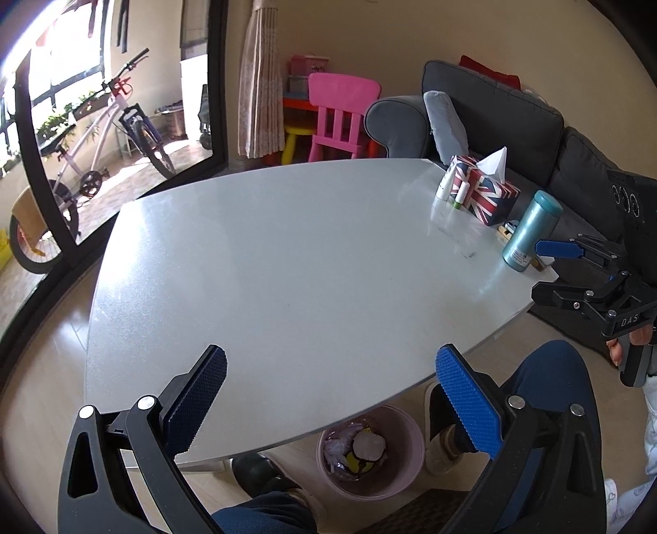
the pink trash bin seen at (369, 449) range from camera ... 52.3 centimeters.
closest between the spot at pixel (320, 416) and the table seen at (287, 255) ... The spot at pixel (320, 416).
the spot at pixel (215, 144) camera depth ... 129.1 centimeters.
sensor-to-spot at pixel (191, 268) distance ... 32.5 centimeters.
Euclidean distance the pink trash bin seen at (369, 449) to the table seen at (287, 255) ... 51.5 centimeters.
